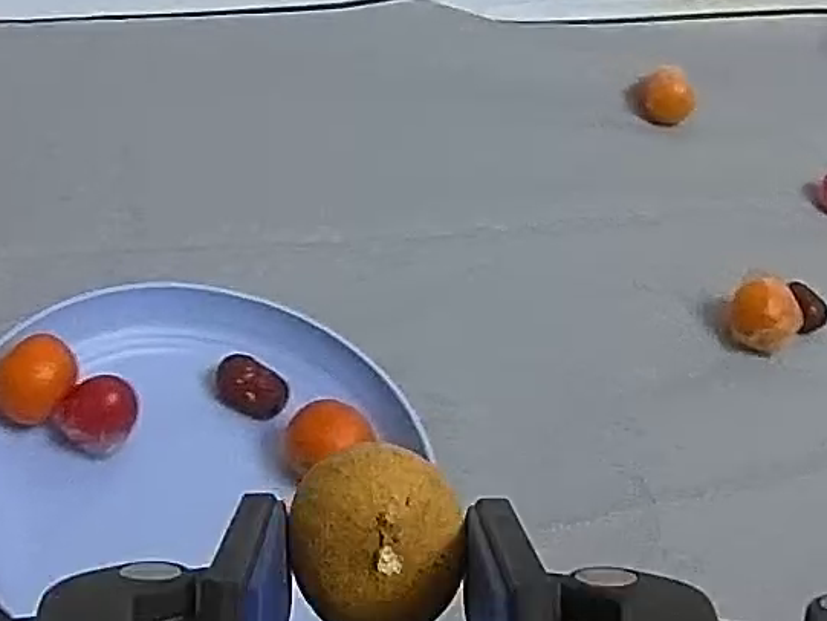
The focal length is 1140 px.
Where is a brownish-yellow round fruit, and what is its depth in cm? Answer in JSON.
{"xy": [378, 528], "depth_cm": 13.0}
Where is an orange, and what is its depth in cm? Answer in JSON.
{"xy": [29, 377], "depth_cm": 43.4}
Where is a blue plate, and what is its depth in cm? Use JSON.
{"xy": [29, 508], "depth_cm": 42.0}
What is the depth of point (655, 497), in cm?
49.9
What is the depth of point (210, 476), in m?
0.455
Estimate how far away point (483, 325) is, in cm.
56.1
